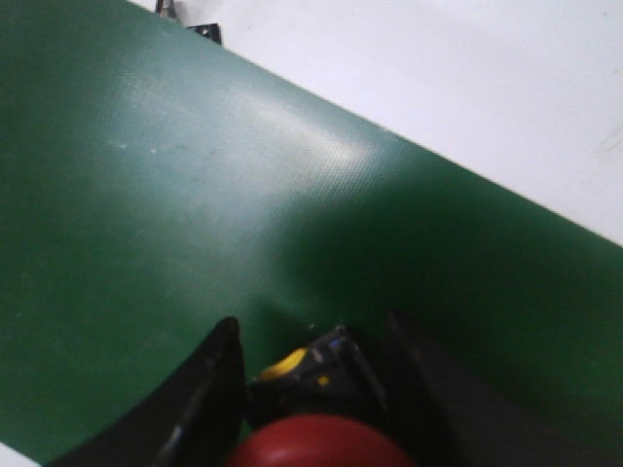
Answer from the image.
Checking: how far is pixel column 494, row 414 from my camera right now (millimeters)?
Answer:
~72 millimeters
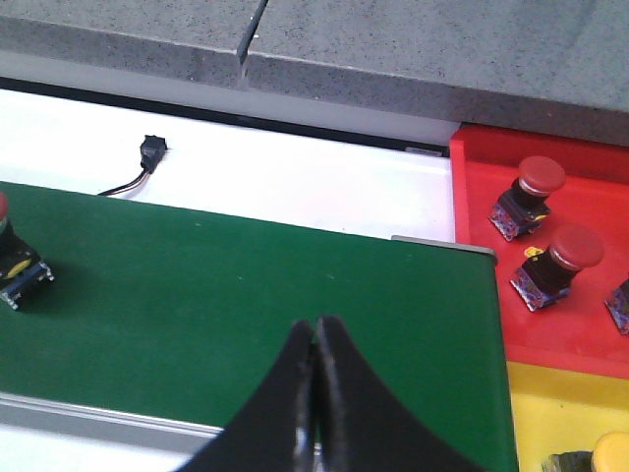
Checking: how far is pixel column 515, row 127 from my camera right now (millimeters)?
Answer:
~461 millimeters
